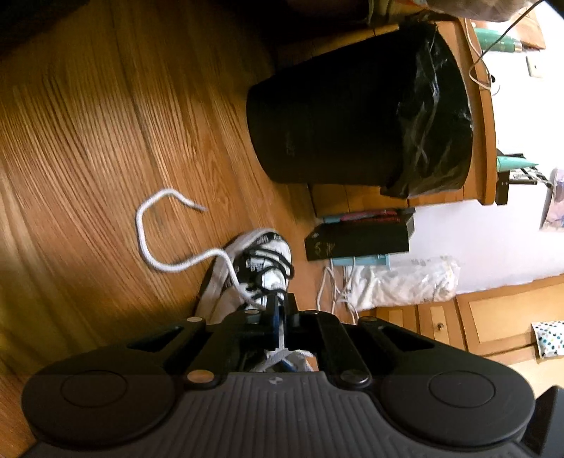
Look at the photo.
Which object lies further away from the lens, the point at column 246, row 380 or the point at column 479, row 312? the point at column 479, row 312
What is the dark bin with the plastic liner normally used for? Holding trash
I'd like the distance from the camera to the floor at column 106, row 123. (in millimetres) about 148 mm
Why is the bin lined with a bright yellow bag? The bag lining the bin is actually black, not yellow.
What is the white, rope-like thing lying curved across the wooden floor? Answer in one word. Shoelace
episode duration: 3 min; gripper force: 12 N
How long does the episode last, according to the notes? 3 minutes
